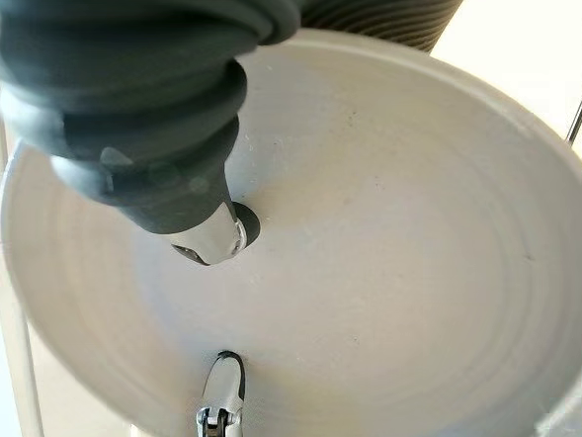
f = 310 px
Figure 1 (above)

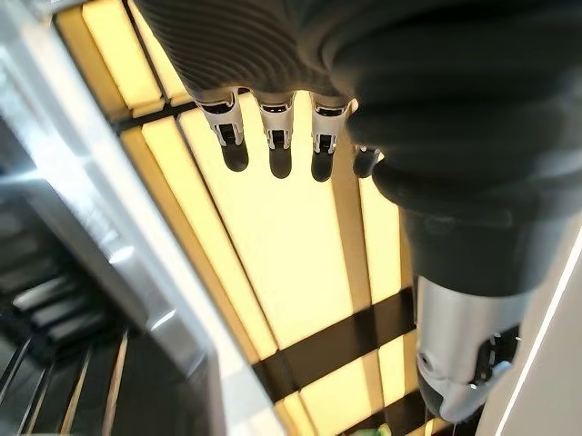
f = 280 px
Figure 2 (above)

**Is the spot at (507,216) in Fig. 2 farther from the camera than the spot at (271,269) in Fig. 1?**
no

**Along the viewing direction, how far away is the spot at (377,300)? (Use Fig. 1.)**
~156 mm

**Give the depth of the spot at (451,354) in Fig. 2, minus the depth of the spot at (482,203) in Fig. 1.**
-43 mm

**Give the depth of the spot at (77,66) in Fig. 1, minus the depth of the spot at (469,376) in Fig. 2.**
-36 mm

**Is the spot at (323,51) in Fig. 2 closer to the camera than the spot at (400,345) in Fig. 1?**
yes

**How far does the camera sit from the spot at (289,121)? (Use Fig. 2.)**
~155 mm

